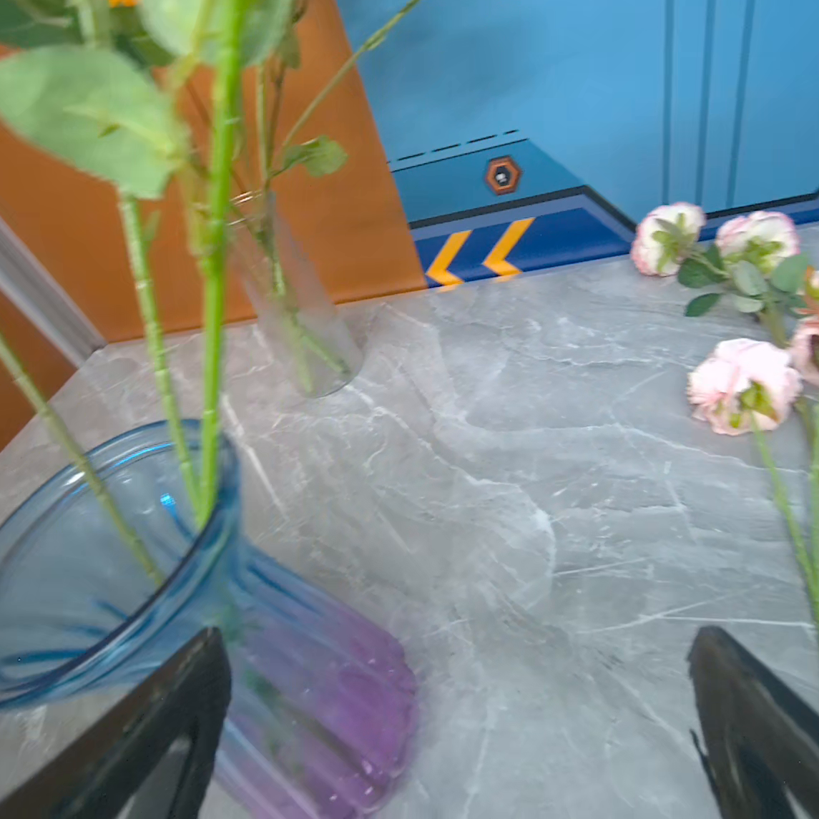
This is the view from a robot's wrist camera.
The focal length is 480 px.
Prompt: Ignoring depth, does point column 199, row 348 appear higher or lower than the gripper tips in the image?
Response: higher

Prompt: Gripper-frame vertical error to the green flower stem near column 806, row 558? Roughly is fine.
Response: down by 147 mm

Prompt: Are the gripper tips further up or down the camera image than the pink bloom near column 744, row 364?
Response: down

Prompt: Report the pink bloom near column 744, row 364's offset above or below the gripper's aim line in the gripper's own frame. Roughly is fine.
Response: down by 71 mm

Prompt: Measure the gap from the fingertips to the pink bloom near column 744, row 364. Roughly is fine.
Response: 356 mm

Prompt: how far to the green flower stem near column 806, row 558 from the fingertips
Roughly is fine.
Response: 313 mm

